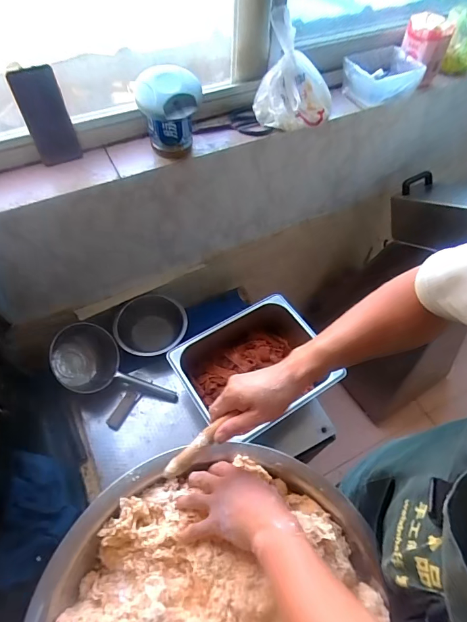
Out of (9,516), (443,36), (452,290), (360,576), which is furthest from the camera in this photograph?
(443,36)

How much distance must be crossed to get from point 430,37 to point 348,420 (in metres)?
1.164

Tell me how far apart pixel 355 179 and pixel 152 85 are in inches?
24.94

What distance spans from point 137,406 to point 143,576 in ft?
1.492

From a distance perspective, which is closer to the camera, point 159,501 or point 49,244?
point 159,501

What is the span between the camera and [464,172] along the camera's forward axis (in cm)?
124.8

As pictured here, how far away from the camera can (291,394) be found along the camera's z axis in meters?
0.478

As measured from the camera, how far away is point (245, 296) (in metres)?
1.123

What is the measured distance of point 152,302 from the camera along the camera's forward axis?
40.25 inches

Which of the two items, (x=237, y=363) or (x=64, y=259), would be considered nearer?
(x=64, y=259)

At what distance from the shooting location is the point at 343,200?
1.142 meters

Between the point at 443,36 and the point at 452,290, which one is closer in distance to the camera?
the point at 452,290

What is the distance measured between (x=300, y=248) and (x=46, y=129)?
30.54 inches

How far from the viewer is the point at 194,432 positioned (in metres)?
0.910

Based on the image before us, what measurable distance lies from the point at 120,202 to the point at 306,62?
19.07 inches

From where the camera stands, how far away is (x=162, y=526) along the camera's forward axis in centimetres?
52.0

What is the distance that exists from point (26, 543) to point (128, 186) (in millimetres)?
702

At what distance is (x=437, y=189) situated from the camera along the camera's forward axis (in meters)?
1.014

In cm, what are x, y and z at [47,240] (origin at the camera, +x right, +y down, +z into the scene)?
(-37.4, -14.2, 76.6)

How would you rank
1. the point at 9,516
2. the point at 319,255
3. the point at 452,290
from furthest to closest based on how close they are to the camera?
the point at 319,255 > the point at 9,516 > the point at 452,290

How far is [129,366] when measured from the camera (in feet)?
3.269

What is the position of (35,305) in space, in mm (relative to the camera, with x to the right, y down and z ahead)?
(-454, -13, 875)

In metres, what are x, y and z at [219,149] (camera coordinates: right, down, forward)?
(-0.030, -0.339, 0.799)
